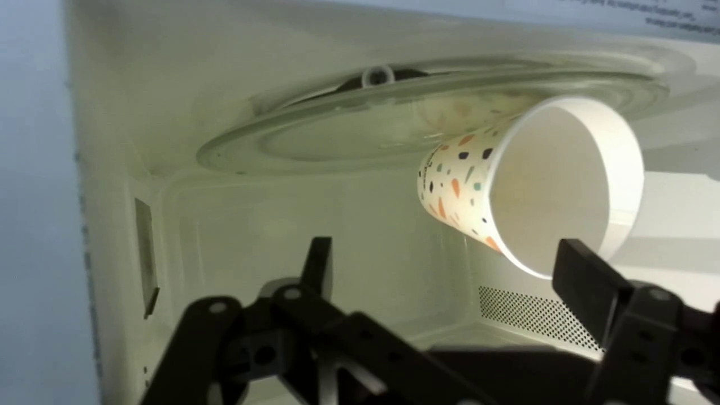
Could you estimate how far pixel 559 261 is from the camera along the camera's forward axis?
0.509ft

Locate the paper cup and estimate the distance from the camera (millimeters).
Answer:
[529, 180], 268 millimeters

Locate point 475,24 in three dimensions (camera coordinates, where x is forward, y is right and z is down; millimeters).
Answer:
(124, 34, -53)

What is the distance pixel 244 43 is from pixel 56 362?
88 mm

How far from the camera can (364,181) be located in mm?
437

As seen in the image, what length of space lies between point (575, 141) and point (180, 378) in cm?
22.3

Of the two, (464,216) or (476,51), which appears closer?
(476,51)

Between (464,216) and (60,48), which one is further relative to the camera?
(464,216)

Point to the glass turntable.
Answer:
(314, 141)

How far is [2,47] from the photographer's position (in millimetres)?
76

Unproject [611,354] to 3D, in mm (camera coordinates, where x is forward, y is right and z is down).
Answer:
(84, 51, 31)

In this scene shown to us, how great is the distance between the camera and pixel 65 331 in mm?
78

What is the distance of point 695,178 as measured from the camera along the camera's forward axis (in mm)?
276

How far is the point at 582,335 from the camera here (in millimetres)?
346

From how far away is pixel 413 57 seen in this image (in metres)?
0.147

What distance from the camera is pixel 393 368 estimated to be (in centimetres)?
8.0

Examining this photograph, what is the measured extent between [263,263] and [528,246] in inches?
9.83

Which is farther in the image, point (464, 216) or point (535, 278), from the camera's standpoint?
point (535, 278)

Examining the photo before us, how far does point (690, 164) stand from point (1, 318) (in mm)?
354
